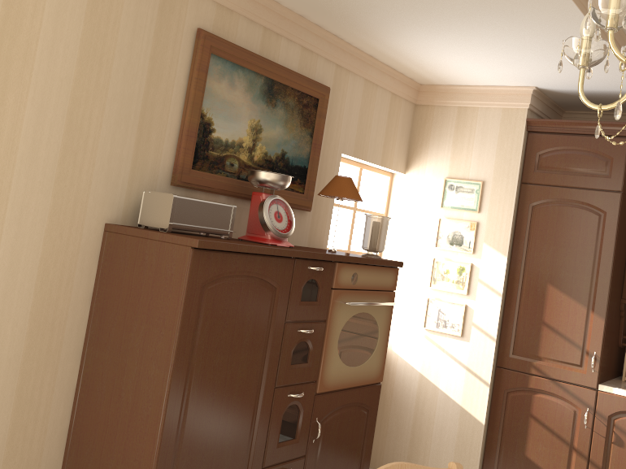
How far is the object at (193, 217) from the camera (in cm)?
295.8
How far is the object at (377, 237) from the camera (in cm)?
378.6
